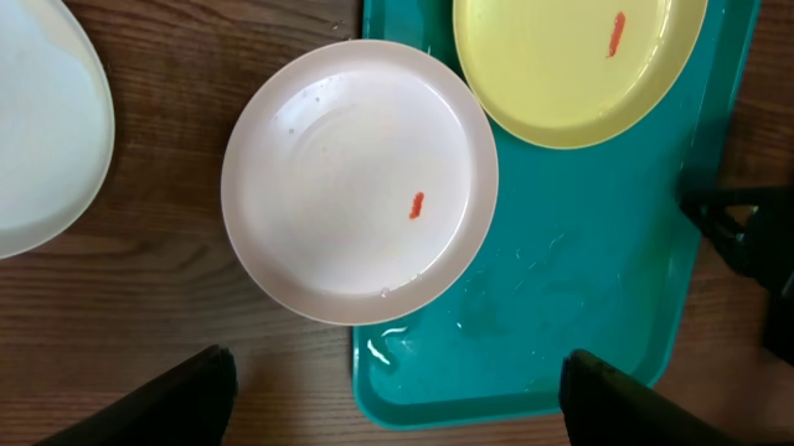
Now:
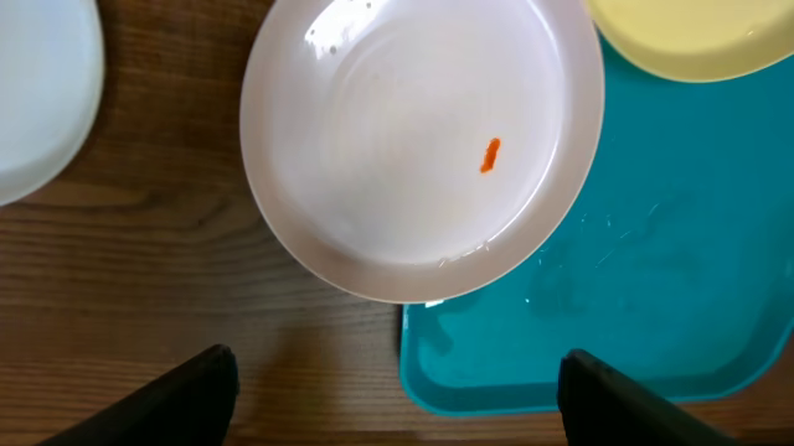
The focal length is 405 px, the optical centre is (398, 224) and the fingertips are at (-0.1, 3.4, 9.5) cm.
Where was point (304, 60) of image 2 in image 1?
[270, 137]
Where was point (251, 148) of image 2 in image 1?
[229, 204]
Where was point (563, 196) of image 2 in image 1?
[476, 235]
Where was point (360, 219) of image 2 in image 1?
[316, 258]
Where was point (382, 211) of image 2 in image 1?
[334, 251]
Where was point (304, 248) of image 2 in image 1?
[271, 283]
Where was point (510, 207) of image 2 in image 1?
[436, 245]
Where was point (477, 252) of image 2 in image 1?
[411, 282]
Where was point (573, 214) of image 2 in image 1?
[488, 250]
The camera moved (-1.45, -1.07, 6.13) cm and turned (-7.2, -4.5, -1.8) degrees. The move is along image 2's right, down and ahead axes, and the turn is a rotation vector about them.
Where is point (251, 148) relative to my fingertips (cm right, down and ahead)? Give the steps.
Match in image 1: (229, 204)
Lens distortion: small, but there's too little parallax to triangulate reliably
Depth ≈ 20.0 cm
Right of the camera = (x − centre x) × depth / focal length = (251 − 398) × 20.0 / 405 = -7.3 cm
Down from the camera = (y − centre y) × depth / focal length = (148 − 224) × 20.0 / 405 = -3.8 cm
Offset = (right, down, depth) − fingertips = (-7.3, -3.8, 20.0) − (-0.1, 3.4, 9.5) = (-7.2, -7.2, 10.5) cm
Is that point where the fingertips would close? no
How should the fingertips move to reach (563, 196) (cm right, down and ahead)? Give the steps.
Match in image 1: (476, 235)
Lens distortion: small
Without the rotation = (476, 235) rotated by (7.2, 4.5, 1.8) degrees = (510, 187)
Parallax in x = 510 − 563 = -53 px
Pixels from centre = 510 − 398 = 112 px
Depth = (focal length × move right − pixels from centre × move ahead) / parallax = (405 × (-1.45) − 112 × 6.13) / (-53) = (-587.25 − 686.56) / (-53) = -1273.81 / (-53) = 24.0 cm
Right of the camera = (x − centre x) × depth / focal length = (563 − 398) × 24.0 / 405 = 9.8 cm
Down from the camera = (y − centre y) × depth / focal length = (196 − 224) × 24.0 / 405 = -1.7 cm
Offset = (right, down, depth) − fingertips = (9.8, -1.7, 24.0) − (-0.1, 3.4, 9.5) = (9.9, -5.1, 14.5) cm
Is that point where the fingertips would close? no
